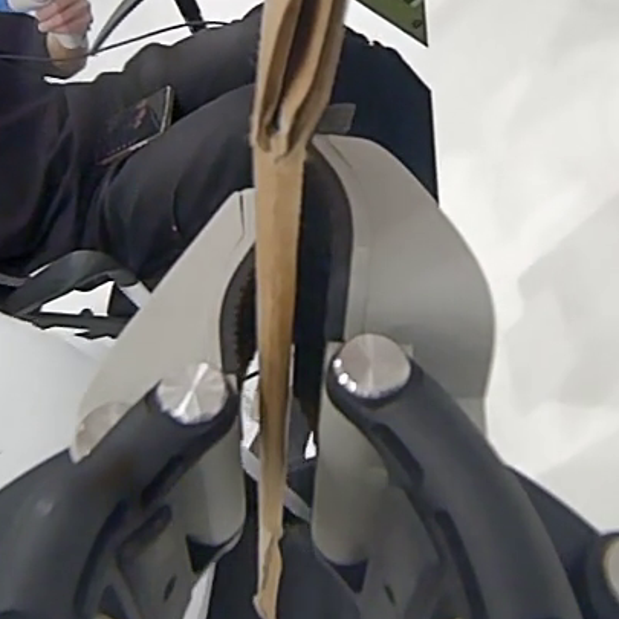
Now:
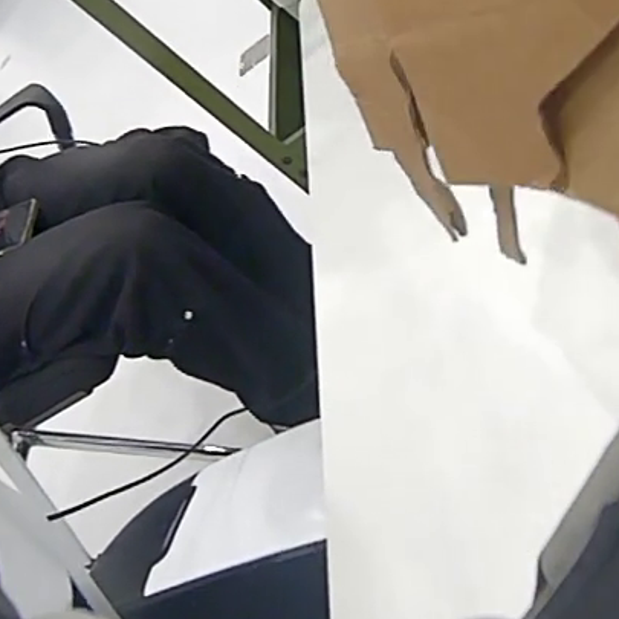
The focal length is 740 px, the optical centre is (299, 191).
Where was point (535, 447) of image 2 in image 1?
out of view
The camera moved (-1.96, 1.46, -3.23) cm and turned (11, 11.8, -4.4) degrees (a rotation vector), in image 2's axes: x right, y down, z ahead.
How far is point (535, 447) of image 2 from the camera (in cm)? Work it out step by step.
In image 1: out of view, so can't triangulate
Depth by eye ≈ 27.5 cm
